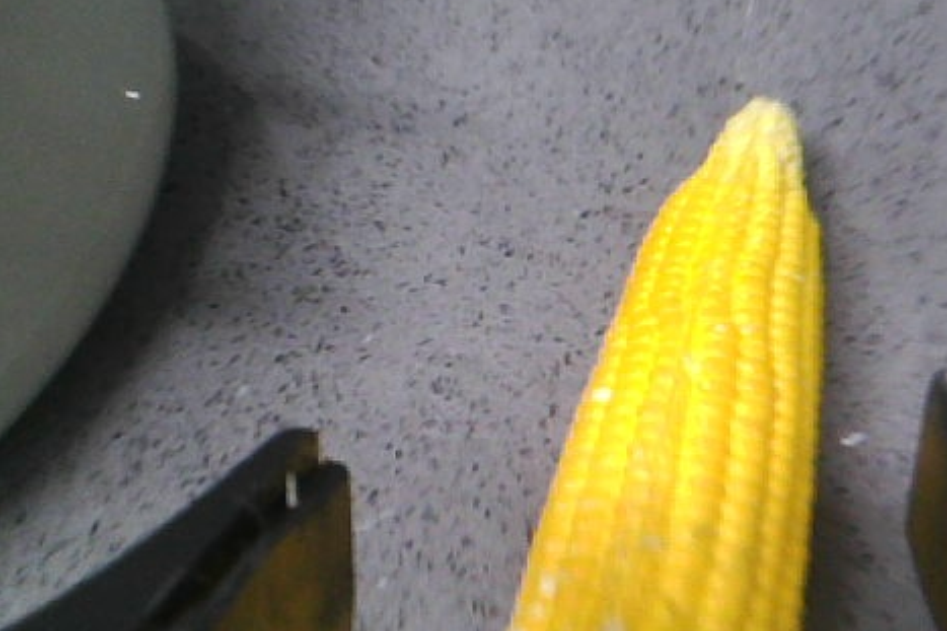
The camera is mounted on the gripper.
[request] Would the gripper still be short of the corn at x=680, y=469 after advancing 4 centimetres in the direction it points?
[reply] Yes
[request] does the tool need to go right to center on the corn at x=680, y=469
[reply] Yes
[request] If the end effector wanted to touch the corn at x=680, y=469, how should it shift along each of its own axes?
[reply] Right 1.0 centimetres / down 3.4 centimetres / forward 5.4 centimetres
